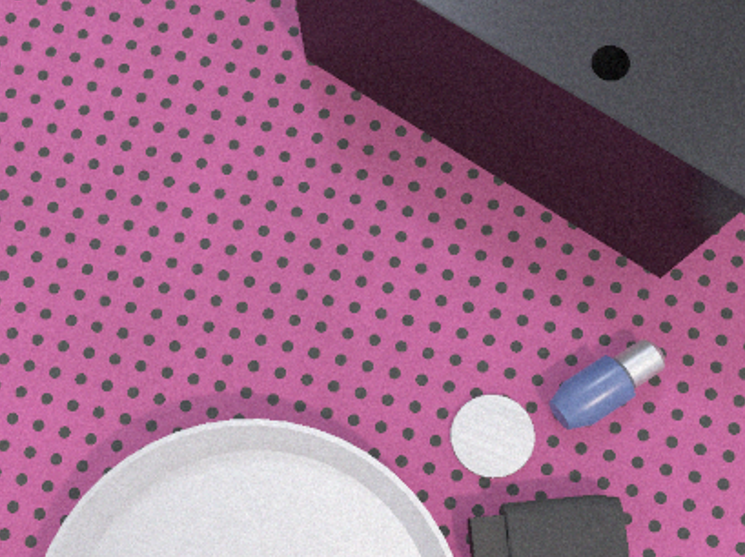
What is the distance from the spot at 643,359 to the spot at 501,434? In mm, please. 48
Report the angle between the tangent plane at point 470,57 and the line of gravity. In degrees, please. 0
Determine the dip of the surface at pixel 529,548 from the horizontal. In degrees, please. 0
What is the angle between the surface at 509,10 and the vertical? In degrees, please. 90
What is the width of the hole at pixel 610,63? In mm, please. 10
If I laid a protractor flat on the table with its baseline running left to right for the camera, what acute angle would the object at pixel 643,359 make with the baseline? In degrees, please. 33
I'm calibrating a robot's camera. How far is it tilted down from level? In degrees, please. 75
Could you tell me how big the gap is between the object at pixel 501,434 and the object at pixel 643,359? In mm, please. 7
